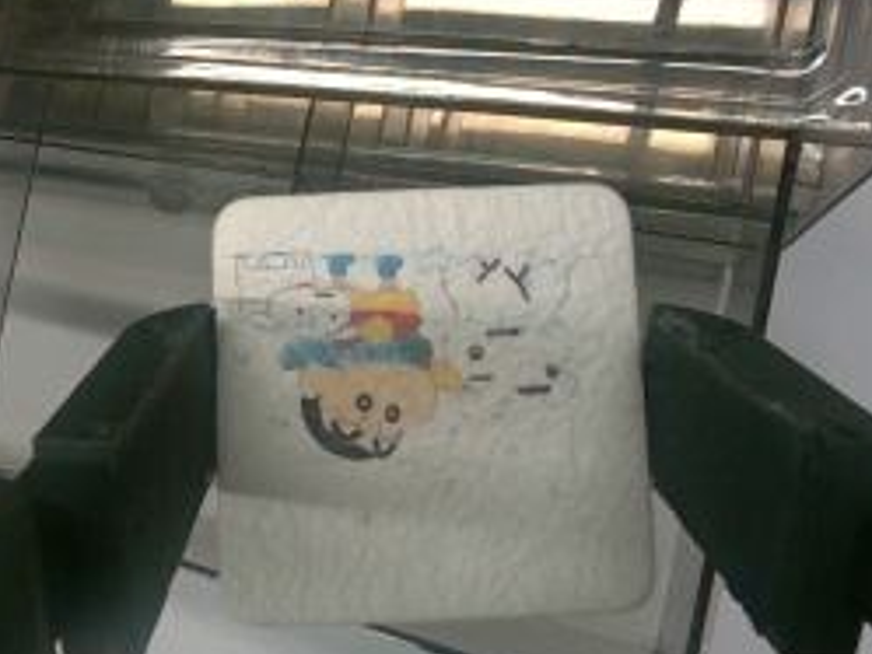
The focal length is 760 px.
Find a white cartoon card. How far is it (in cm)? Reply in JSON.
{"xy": [432, 449], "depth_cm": 8.5}
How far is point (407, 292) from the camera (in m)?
0.086
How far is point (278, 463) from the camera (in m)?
0.086
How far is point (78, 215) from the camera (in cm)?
24.8
